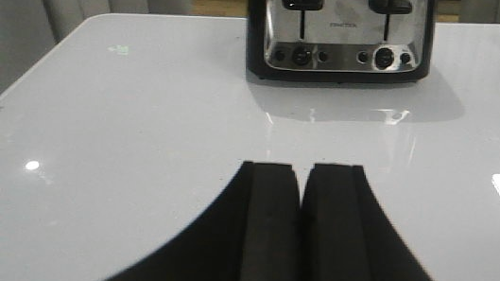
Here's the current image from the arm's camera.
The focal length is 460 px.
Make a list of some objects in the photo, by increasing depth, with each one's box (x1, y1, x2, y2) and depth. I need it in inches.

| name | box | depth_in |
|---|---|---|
| black round object | [292, 46, 311, 66] | 25.1 |
| black round object | [374, 47, 394, 69] | 25.2 |

